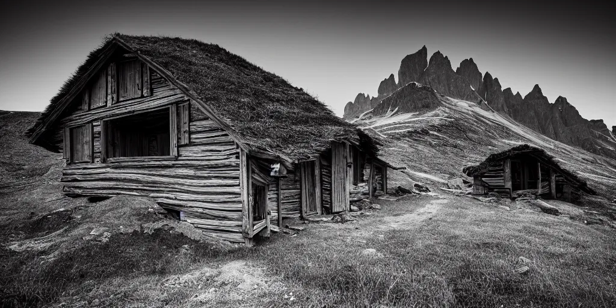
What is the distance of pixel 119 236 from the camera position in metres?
6.93

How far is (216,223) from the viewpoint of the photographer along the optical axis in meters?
8.08

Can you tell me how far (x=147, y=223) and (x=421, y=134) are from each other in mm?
48731

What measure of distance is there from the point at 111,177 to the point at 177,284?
7770 mm

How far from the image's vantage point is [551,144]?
232ft

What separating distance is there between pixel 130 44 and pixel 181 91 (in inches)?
118

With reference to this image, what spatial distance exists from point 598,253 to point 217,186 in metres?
10.9

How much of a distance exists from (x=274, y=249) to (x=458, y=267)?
452 centimetres

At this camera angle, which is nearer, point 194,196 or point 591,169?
point 194,196

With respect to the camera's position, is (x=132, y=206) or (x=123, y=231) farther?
(x=132, y=206)

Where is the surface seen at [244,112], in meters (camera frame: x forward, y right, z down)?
(9.52, -2.34, -1.52)

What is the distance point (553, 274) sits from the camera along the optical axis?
5.02 meters

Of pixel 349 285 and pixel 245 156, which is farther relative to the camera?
pixel 245 156

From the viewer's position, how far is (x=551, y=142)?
73312 millimetres

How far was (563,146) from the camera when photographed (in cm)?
7175

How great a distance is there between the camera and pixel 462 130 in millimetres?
55812

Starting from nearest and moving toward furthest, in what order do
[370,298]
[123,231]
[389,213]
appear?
[370,298] < [123,231] < [389,213]

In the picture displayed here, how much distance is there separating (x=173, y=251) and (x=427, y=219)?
10238mm

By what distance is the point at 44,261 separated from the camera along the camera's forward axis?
18.9ft

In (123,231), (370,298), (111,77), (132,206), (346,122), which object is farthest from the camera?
(346,122)

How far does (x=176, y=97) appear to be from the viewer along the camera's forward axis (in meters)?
8.84

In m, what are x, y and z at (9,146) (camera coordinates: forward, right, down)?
(25.61, -29.58, -0.75)

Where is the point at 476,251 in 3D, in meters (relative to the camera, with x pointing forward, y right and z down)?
(6.87, 4.49, 2.58)
